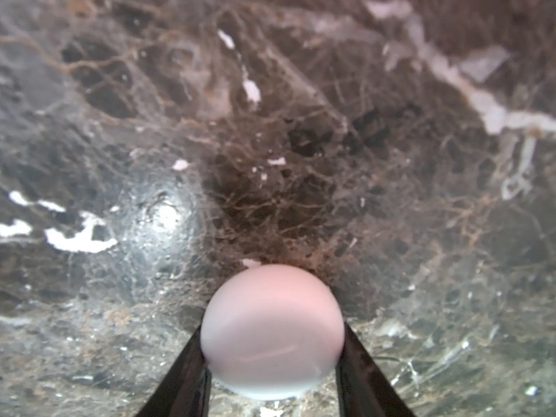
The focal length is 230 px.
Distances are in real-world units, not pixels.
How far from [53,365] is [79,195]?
7.7cm

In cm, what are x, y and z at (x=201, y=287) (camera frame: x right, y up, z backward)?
(-2.9, -2.8, -8.8)

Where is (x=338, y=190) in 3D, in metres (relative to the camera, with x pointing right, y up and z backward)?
(0.020, 0.006, -0.078)

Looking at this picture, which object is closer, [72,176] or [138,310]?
[72,176]

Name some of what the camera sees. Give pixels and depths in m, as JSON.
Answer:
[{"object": "charging case", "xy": [271, 310], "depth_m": 0.071}]

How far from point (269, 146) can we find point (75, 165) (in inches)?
2.24

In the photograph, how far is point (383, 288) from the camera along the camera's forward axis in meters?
0.10

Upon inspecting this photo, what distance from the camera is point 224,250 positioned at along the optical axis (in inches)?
3.26

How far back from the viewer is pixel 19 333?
0.09m

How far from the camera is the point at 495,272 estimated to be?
99mm

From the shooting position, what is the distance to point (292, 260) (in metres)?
0.09

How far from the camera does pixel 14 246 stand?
0.07 metres

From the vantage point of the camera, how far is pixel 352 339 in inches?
3.27

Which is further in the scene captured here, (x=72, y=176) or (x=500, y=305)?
(x=500, y=305)

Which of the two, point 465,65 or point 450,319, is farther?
point 450,319

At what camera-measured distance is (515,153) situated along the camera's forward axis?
7.9 centimetres

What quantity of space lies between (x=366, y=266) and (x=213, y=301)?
58 millimetres

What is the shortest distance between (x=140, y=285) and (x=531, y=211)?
14.6 cm
